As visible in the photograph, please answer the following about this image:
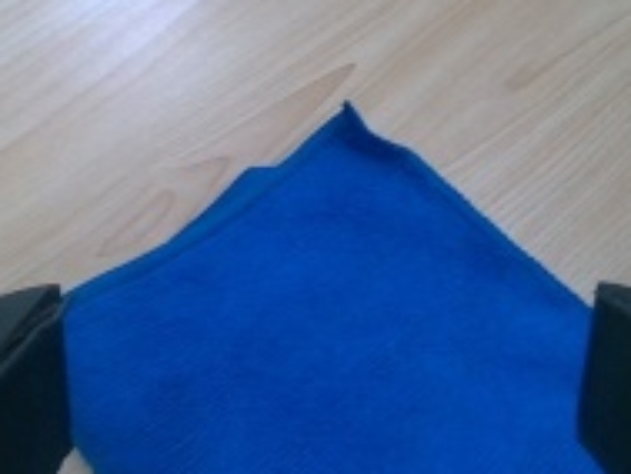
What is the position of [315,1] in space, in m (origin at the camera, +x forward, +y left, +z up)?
(0.328, 0.001, 0.103)

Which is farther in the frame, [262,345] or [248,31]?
[248,31]

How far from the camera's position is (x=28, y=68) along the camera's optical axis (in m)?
0.292

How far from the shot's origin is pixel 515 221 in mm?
264

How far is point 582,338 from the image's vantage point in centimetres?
23.5

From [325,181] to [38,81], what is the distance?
0.125 meters

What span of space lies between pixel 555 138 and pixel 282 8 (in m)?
0.128

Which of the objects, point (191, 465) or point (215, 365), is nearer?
point (191, 465)

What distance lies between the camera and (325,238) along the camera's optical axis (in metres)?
0.252

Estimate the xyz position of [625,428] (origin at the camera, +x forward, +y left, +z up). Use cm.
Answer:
(9.3, -3.9, -2.4)

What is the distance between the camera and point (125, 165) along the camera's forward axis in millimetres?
266

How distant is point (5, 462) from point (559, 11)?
1.055 feet

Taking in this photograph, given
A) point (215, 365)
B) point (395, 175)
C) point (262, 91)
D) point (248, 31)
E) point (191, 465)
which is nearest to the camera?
point (191, 465)

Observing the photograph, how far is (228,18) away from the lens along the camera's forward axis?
0.317 meters

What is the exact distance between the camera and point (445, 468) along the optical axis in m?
0.204

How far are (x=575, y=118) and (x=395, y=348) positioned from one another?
0.130 m

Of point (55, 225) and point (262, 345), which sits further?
point (55, 225)

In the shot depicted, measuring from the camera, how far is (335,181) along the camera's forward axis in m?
0.267

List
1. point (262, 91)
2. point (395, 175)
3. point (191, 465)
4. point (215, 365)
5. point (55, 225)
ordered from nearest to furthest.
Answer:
point (191, 465) < point (215, 365) < point (55, 225) < point (395, 175) < point (262, 91)

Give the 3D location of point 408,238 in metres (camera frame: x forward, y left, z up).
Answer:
(0.255, -0.031, -0.001)

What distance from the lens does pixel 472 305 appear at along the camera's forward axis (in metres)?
0.240

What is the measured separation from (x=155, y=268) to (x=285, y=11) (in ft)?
0.468

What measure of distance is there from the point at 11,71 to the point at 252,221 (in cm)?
12.5
